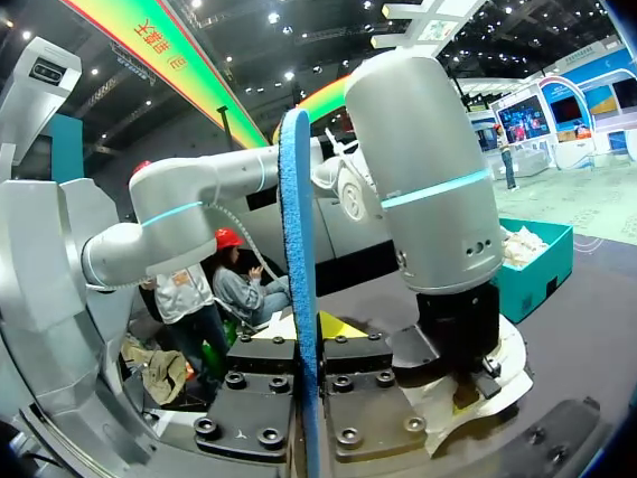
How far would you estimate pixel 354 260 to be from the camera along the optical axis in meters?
2.761

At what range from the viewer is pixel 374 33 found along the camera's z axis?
3.652m

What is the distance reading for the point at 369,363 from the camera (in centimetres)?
7.4

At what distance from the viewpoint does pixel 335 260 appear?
108.20 inches

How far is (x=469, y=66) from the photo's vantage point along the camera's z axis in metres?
4.791

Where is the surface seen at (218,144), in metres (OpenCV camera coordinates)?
(-2.323, -2.187, 4.899)

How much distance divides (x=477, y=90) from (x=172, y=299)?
29.849 feet

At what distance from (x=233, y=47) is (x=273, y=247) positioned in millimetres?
3952

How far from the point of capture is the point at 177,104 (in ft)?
13.589

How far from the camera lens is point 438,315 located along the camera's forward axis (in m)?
0.173

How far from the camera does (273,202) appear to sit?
2679mm

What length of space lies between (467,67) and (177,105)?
8409 millimetres

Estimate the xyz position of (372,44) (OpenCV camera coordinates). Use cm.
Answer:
(131.1, -448.9, 404.0)

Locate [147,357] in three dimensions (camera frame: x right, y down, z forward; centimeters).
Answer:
(-135.1, 97.8, 135.7)

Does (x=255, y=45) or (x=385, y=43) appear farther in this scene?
(x=385, y=43)

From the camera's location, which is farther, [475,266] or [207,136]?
[207,136]

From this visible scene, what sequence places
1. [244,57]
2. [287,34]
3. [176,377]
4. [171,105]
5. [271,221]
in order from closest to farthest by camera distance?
[176,377]
[271,221]
[287,34]
[244,57]
[171,105]

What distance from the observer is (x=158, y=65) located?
2.716 metres

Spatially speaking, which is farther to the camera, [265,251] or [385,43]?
[385,43]

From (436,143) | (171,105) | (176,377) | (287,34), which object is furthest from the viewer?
(171,105)

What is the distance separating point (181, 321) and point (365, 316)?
1.108 metres

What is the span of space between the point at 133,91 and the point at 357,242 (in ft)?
16.967

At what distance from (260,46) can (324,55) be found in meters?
1.542
